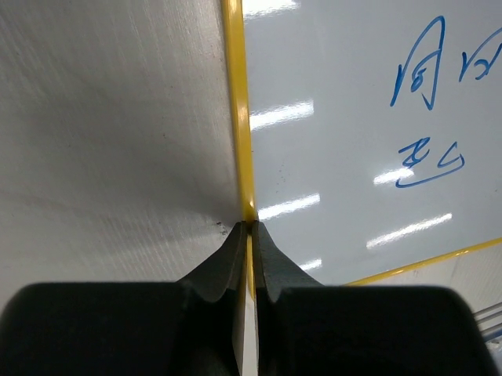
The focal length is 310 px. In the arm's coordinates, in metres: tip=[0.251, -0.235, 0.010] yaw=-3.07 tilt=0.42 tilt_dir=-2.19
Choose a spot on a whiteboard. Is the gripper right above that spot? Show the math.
Whiteboard: at (375, 95)
Spot straight below the gripper: (246, 222)
Gap right in the image ≈ 0.058 m
Gap up in the image ≈ 0.059 m
Image right, in the arm's axes = (cos(yaw), sin(yaw)) = (cos(-3.07), sin(-3.07)) = (-0.997, -0.072)
Image up, in the arm's axes = (-sin(yaw), cos(yaw)) = (0.072, -0.997)
Move = gap right × image right + gap up × image up = 0.058 × (-0.997, -0.072) + 0.059 × (0.072, -0.997) = (-0.054, -0.063) m
Target = tip + move = (0.251, -0.235) + (-0.054, -0.063) = (0.197, -0.298) m
Length of the move = √((-0.054)² + (-0.063)²) = 0.083 m
Lined up (within 0.02 m)? 0.083 ≥ 0.02, so no
